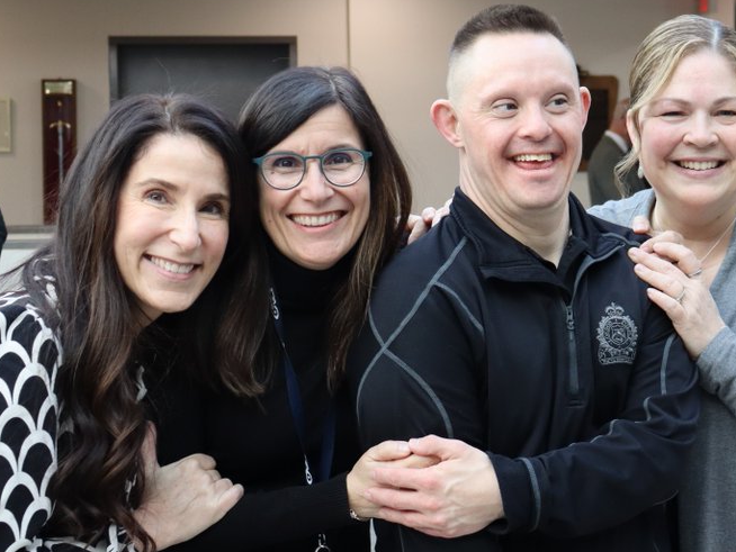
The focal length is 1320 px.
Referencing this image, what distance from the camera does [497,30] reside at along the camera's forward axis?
1725mm

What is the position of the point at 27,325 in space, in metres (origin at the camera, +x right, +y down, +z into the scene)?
(-0.42, 0.06, 1.67)

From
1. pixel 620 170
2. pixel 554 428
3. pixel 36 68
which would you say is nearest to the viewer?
pixel 554 428

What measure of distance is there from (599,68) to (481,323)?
7981 mm

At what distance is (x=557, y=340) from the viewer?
5.56 feet

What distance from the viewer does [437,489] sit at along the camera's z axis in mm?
1589

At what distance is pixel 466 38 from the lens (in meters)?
1.76

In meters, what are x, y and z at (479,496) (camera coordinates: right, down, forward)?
(0.14, 0.27, 1.58)

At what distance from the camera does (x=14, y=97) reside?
33.0 feet

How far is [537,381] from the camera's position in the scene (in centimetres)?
167

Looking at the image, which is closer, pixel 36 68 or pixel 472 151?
pixel 472 151

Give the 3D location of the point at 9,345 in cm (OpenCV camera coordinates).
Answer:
(-44, 9, 165)

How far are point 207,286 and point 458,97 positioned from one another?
0.45 meters

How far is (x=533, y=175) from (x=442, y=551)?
49 centimetres

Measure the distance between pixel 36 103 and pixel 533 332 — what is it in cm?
891

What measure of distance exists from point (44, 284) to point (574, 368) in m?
0.71

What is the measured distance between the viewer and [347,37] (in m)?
9.57

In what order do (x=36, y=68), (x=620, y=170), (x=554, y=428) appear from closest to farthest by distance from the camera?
(x=554, y=428) → (x=620, y=170) → (x=36, y=68)

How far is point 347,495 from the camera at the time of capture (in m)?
1.75

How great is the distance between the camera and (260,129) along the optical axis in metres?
1.86

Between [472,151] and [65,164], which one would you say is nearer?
[472,151]

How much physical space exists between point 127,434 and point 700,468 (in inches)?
31.4
